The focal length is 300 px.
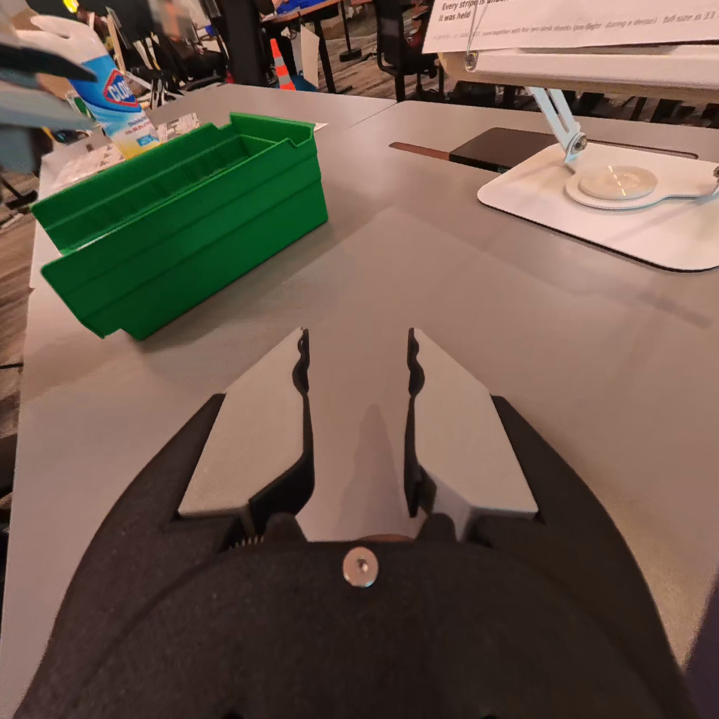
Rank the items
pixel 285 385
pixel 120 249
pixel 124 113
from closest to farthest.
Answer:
1. pixel 285 385
2. pixel 120 249
3. pixel 124 113

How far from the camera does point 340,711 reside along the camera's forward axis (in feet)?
0.120

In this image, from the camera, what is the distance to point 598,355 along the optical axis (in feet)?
0.677

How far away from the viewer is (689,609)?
0.424ft

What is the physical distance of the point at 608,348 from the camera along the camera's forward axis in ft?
0.682

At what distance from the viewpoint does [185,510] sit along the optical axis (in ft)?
0.202

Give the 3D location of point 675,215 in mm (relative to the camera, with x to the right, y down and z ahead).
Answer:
(278, -127, 265)

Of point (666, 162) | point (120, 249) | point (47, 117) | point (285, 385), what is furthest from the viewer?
point (666, 162)

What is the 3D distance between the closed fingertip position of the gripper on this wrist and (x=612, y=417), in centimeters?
16.2

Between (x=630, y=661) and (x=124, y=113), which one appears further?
(x=124, y=113)

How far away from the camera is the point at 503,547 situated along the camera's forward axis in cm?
5.6

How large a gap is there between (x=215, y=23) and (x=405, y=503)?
4338 mm

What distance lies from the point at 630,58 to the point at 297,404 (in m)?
0.264

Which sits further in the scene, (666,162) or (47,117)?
(666,162)

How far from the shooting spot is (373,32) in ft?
16.194

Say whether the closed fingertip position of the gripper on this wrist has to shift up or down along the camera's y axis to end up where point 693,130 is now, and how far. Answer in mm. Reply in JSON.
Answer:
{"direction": "up", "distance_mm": 248}

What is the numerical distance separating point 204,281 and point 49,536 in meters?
0.243

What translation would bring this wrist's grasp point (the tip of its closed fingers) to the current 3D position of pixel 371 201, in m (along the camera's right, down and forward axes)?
(0.016, -0.197, 0.250)

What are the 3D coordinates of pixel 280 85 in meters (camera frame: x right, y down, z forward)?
(-0.727, -2.526, 2.781)

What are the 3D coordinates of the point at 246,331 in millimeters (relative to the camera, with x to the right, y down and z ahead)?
(-111, -27, 297)

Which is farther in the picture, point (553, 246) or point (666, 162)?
point (666, 162)

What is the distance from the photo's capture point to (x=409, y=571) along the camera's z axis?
0.049 meters

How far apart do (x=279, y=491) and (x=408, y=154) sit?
0.537m

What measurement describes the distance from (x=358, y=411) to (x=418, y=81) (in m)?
3.262

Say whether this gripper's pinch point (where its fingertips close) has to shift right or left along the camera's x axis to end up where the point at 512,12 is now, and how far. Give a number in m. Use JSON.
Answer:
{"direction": "right", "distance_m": 0.110}

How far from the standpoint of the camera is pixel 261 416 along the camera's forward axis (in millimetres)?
84

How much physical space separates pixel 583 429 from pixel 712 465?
0.057 m
